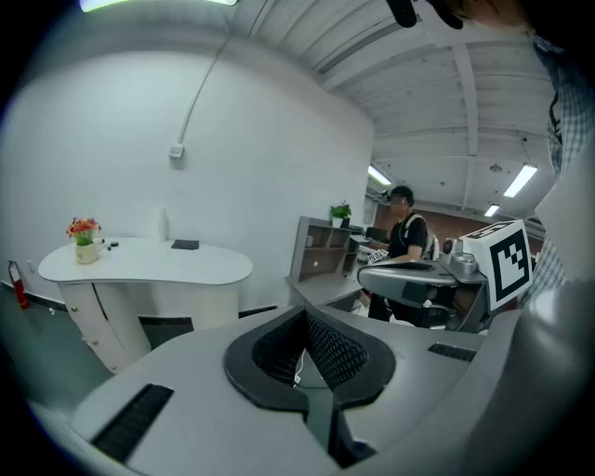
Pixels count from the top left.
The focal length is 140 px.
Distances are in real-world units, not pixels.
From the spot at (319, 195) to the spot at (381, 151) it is 205 cm.
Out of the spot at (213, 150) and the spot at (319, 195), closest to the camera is the spot at (213, 150).
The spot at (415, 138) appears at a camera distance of 156 cm.
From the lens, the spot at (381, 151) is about 223 cm away.
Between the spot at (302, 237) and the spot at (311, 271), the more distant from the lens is the spot at (311, 271).
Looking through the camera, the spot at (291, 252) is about 130 cm away.
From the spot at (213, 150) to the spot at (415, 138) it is 266 cm.
